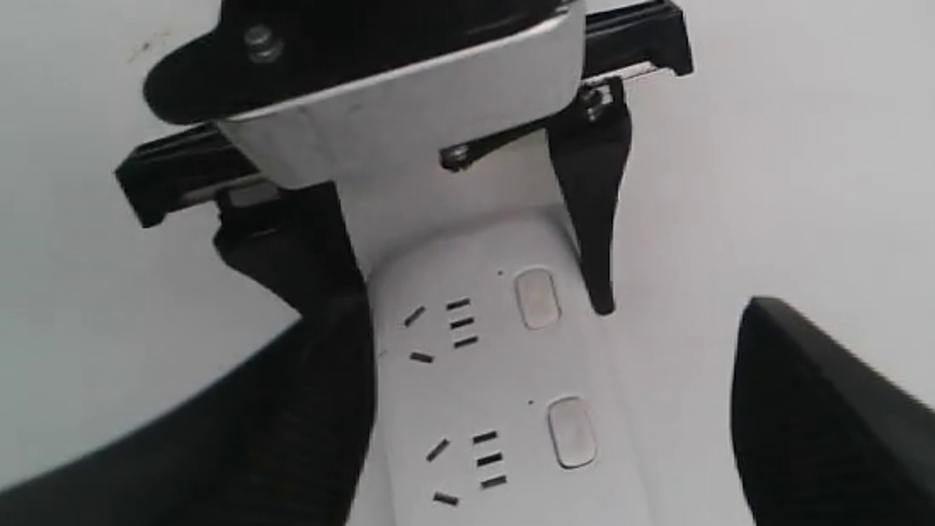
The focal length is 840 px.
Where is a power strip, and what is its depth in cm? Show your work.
Position in the image: (520, 496)
Opposite edges: (388, 462), (623, 404)
Span in the image = sqrt((623 - 388)^2 + (462 - 404)^2) = 242 px
Real span ≈ 7.2 cm
Depth = focal length * real span / span in the image = 840 * 7.2 / 242 = 25.0 cm
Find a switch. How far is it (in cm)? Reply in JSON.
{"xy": [569, 419], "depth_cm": 25.2}
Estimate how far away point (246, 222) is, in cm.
23.9
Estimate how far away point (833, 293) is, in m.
0.286
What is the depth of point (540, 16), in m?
0.157
